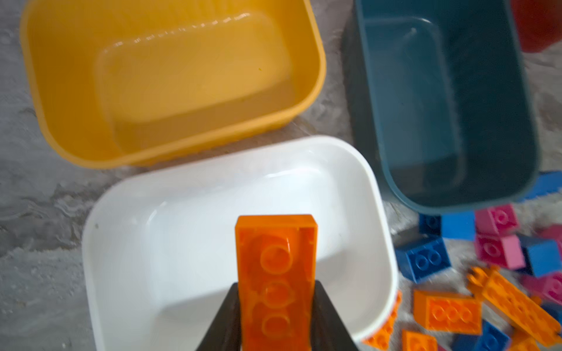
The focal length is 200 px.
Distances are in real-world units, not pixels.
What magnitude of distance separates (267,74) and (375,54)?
0.141 m

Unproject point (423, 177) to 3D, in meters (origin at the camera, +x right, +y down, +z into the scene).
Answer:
(0.185, -0.004, 0.244)

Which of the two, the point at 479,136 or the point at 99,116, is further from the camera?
the point at 479,136

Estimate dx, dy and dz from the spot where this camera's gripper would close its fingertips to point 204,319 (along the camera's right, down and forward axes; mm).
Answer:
(-74, 86, 114)

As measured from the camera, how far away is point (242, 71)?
233 millimetres

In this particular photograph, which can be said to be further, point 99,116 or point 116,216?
point 99,116

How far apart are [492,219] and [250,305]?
0.990 feet

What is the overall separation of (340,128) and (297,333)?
0.215 metres

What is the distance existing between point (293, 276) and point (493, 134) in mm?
291

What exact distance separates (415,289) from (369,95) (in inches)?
8.65

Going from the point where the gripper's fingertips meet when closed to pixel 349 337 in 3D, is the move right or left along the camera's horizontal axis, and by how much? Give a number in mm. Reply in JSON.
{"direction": "right", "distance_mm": 22}

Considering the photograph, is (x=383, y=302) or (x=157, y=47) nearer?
(x=383, y=302)

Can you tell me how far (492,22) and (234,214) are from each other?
0.342 m

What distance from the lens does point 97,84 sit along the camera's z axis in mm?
212

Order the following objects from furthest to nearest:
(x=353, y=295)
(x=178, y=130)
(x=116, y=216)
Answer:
(x=178, y=130) > (x=353, y=295) > (x=116, y=216)

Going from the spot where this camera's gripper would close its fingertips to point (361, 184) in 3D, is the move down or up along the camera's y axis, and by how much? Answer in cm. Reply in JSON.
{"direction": "up", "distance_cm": 4.8}

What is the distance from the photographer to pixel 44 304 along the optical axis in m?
0.202

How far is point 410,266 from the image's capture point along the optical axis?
215 mm

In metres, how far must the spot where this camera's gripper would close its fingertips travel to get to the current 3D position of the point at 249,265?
0.029

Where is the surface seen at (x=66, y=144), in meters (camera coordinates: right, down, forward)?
(-0.173, -0.029, 0.162)

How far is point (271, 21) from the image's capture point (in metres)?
0.231

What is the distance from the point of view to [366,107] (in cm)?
19.5

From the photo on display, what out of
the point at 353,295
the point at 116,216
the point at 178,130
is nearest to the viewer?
the point at 116,216

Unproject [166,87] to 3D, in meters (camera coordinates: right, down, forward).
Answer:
(-0.124, -0.100, 0.225)

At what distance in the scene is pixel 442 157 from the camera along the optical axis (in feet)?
0.814

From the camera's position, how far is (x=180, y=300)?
0.695 feet

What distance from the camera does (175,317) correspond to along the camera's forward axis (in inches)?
8.15
